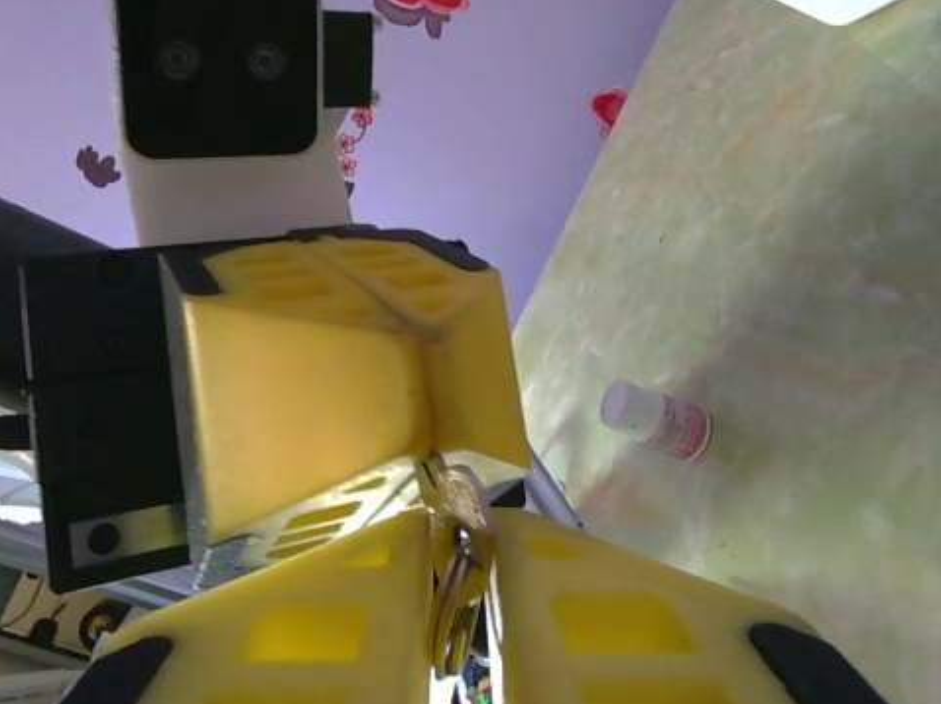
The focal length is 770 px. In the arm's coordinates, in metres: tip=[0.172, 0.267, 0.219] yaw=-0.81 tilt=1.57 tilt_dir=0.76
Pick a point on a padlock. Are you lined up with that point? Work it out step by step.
Padlock: pixel (461, 502)
Going straight down, the gripper lands at: (459, 546)
Error right in the image ≈ 0.008 m
Error up in the image ≈ -0.003 m
Image right, in the arm's axes = (cos(yaw), sin(yaw)) = (cos(-0.81), sin(-0.81)) = (0.689, -0.724)
Image up, in the arm's axes = (-sin(yaw), cos(yaw)) = (0.724, 0.689)
Move = error right * image right + error up * image up = 0.008 * (0.689, -0.724) + (-0.003) * (0.724, 0.689) = (0.003, -0.008) m
Goal = tip + move = (0.172, 0.267) + (0.003, -0.008) = (0.175, 0.259) m
Length of the move = sqrt(0.003^2 + (-0.008)^2) = 0.009 m
Lined up (within 0.02 m)? 0.009 < 0.02, so yes
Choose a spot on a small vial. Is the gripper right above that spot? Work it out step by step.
Small vial: pixel (656, 419)
Going straight down, the gripper lands at: (459, 546)
Error right in the image ≈ -0.100 m (measured parallel to the ground, though from here the point appears right of the landing spot)
Error up in the image ≈ 0.251 m
Image right, in the arm's axes = (cos(yaw), sin(yaw)) = (cos(-0.81), sin(-0.81)) = (0.689, -0.724)
Image up, in the arm's axes = (-sin(yaw), cos(yaw)) = (0.724, 0.689)
Move = error right * image right + error up * image up = -0.100 * (0.689, -0.724) + 0.251 * (0.724, 0.689) = (0.113, 0.245) m
Goal = tip + move = (0.172, 0.267) + (0.113, 0.245) = (0.285, 0.512) m
Length of the move = sqrt(0.113^2 + 0.245^2) = 0.270 m
Lined up (within 0.02 m)? 0.270 >= 0.02, so no
